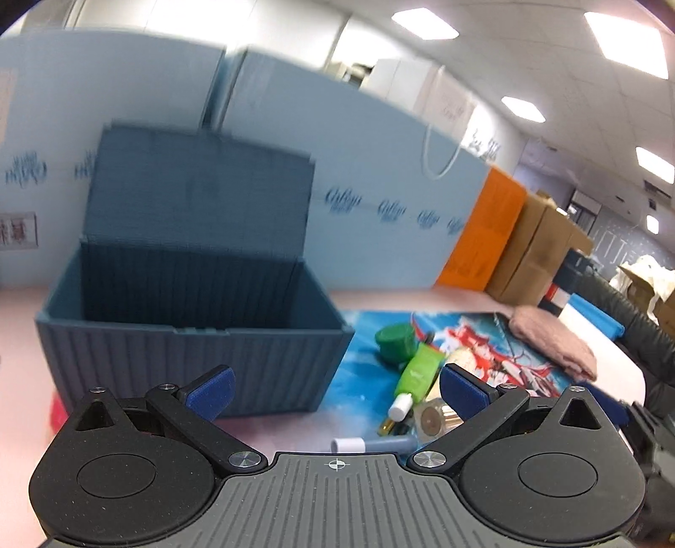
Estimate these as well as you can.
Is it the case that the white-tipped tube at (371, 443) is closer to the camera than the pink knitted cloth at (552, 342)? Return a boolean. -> True
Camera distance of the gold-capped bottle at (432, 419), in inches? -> Around 10.0 in.
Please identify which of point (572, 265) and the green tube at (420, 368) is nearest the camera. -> The green tube at (420, 368).
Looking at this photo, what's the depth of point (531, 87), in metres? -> Around 2.782 m.
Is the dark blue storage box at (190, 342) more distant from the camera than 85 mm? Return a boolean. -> True
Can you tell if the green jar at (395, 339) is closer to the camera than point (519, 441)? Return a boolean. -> False
